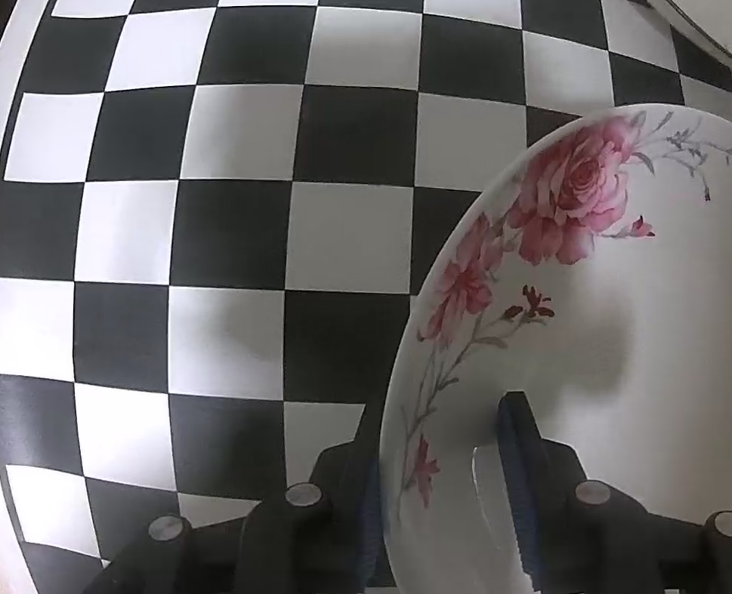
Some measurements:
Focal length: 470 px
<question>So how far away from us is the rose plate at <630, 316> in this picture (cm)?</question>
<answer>13.9 centimetres</answer>
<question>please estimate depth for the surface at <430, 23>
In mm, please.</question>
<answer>170 millimetres</answer>
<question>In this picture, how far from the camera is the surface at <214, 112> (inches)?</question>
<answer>6.4 inches</answer>
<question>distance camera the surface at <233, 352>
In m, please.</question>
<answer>0.161 metres</answer>
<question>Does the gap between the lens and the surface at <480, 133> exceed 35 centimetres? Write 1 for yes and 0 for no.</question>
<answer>0</answer>
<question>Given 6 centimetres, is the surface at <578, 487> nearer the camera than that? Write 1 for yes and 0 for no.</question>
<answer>0</answer>
